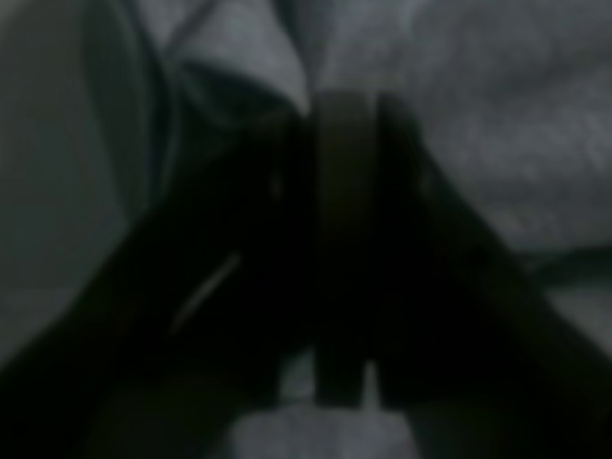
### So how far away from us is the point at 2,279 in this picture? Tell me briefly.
Roughly 13.4 cm.

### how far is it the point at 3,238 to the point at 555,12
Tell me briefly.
Roughly 10.5 cm in a straight line.

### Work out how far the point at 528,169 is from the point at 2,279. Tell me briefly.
My estimate is 9.4 cm.

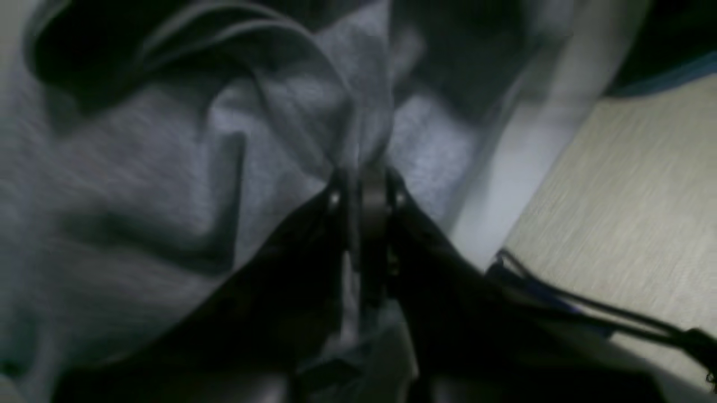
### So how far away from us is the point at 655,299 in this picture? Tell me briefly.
Roughly 89.0 cm.

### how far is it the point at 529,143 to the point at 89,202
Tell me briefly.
Roughly 19.4 cm in a straight line.

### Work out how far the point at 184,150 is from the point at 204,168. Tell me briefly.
My estimate is 1.1 cm.

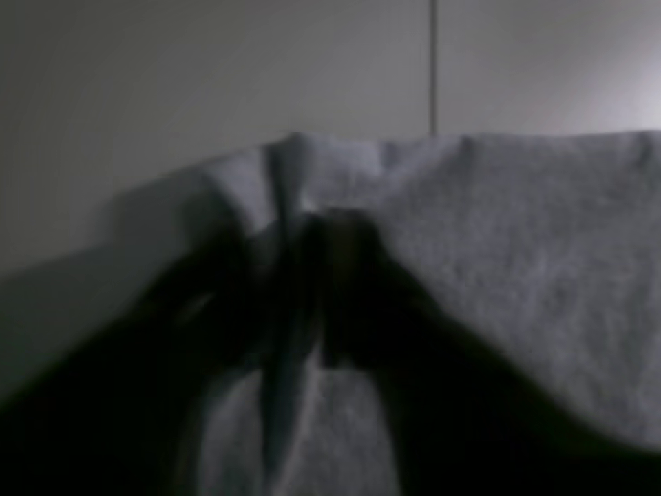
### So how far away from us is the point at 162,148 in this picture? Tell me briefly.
Roughly 11.4 cm.

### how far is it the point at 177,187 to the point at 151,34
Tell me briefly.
Roughly 4.8 cm in a straight line.

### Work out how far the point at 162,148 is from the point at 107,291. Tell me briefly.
My estimate is 4.8 cm.

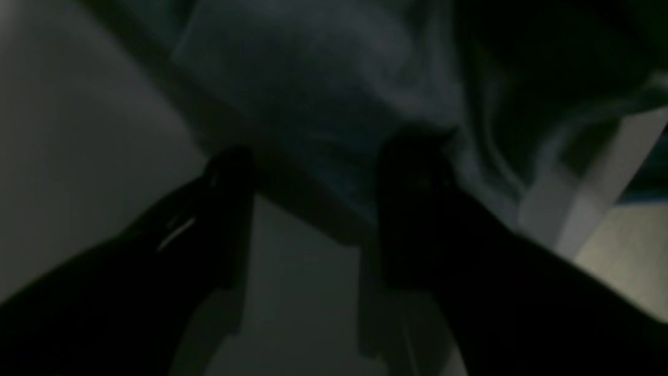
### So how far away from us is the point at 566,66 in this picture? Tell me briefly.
Roughly 15.1 cm.

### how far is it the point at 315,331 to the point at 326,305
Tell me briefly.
Roughly 1.0 cm in a straight line.

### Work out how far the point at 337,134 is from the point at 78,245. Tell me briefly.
My estimate is 8.8 cm.

